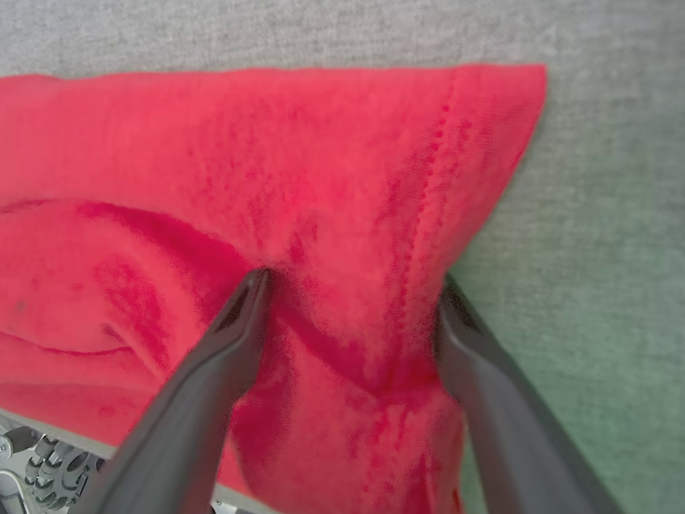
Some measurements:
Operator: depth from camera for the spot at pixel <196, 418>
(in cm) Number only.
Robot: 6.6
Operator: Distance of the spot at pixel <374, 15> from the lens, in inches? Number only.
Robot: 3.3
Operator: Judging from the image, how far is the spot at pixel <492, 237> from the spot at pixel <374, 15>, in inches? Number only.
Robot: 2.2
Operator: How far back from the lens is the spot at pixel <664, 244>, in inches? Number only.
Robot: 2.9
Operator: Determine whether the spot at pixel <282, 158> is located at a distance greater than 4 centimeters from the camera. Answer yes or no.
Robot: yes
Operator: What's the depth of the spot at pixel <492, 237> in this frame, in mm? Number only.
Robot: 84
